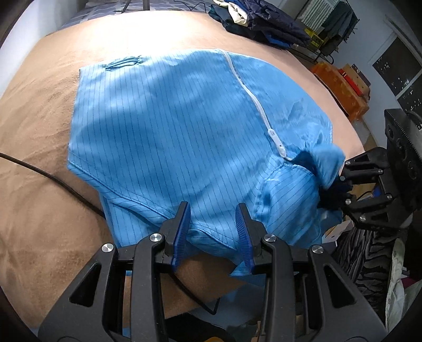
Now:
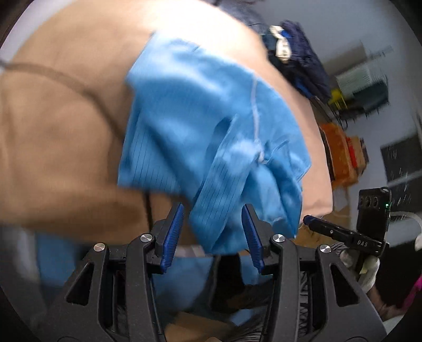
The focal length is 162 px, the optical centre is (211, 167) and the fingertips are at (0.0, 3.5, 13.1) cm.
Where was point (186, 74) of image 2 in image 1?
[139, 93]
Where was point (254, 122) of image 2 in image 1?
[256, 105]
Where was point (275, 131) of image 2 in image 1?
[284, 104]
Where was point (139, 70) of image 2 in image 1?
[79, 119]
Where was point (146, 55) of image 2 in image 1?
[82, 97]
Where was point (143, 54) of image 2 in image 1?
[78, 98]
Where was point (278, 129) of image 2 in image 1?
[285, 100]
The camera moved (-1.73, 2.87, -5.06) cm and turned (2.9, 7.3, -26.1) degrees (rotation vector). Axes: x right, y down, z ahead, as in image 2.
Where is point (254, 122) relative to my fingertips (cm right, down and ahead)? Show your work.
Match in image 1: (256, 105)
Lens distortion: small
Without the rotation = (256, 105) rotated by (-2.9, -7.3, 26.1) degrees = (254, 136)
Shift in y = 136 - 122 = 14 px
Pixels from centre = 136 - 167 = -31 px
Depth = (focal length * move down - pixels from centre * move ahead) / shift = (162 * 2.87 - (-31) * (-5.06)) / 14 = (464.94 - 156.86) / 14 = 308.08 / 14 = 22.0 cm
Right of the camera ~ 6.1 cm
Down from the camera ~ -6.4 cm
Offset = (right, down, depth) - fingertips = (6.1, -6.4, 22.0) - (0.0, 3.5, 13.1) = (6.1, -9.9, 8.9) cm
Between the fingers? no
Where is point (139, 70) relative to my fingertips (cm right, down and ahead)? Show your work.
Match in image 1: (79, 119)
Lens distortion: too large to triangulate
Estimated depth ~ 13.4 cm
Right of the camera ~ -7.6 cm
Down from the camera ~ -10.1 cm
Offset = (right, down, depth) - fingertips = (-7.6, -10.1, 13.4) - (0.0, 3.5, 13.1) = (-7.6, -13.6, 0.3) cm
Between the fingers? no
